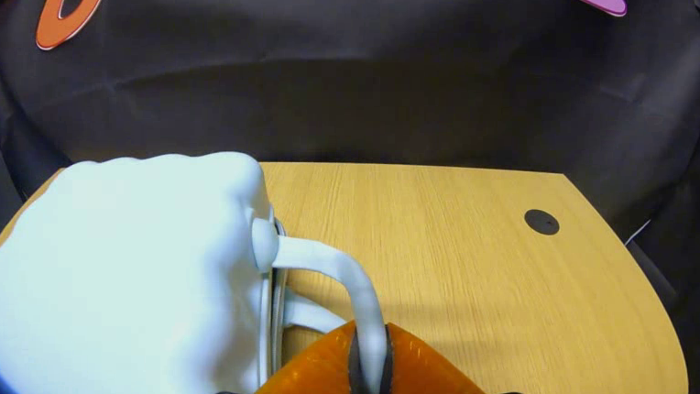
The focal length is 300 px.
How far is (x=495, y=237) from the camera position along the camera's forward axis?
0.300 m

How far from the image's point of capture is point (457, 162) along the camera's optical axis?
17.05 inches

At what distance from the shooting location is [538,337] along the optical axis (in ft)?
0.623

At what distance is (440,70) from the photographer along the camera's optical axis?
33.2 cm

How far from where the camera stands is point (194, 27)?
289 mm

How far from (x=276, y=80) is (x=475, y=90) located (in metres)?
0.270

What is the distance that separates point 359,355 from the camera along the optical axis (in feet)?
0.358

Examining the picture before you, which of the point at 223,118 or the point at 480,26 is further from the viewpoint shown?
the point at 223,118

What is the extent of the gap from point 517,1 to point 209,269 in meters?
0.451

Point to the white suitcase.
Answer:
[133, 293]

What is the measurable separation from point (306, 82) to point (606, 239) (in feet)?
1.569

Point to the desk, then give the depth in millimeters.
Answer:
(490, 302), 230 millimeters

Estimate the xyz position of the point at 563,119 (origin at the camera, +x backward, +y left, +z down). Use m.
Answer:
(-0.364, -0.341, -0.148)

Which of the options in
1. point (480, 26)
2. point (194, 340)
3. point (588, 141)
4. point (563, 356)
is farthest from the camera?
point (588, 141)

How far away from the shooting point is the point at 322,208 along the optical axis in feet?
1.150

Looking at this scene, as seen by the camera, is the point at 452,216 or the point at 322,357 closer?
the point at 322,357

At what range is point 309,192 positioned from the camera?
14.85 inches

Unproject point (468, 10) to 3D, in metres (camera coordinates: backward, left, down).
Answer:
(-0.272, -0.141, -0.270)

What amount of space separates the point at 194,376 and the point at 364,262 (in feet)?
0.700
